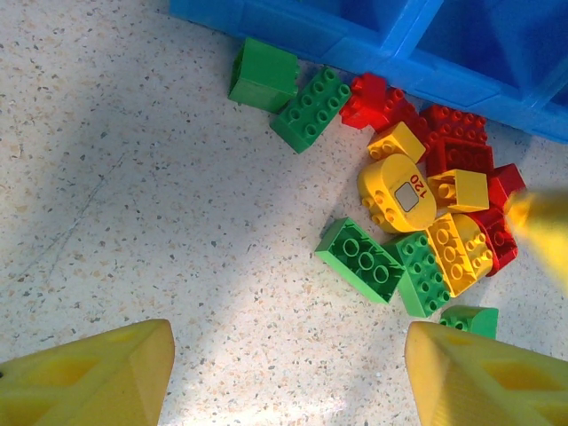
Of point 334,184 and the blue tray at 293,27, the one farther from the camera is point 334,184.
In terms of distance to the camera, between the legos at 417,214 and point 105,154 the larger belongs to the legos at 417,214.
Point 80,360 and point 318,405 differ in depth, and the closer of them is point 80,360.
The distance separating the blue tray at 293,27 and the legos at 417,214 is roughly 0.16 meters.
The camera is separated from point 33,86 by 0.20 meters.
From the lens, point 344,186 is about 0.28 meters away.
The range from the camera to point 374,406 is 0.26 meters.
